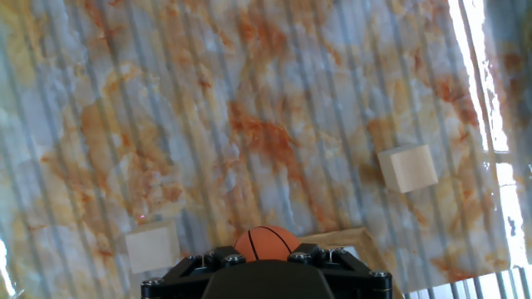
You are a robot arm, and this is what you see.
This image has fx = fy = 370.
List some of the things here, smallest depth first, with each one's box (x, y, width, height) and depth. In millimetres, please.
1. white cube: [126, 220, 54, 53]; 543 mm
2. white cube: [378, 145, 60, 49]; 557 mm

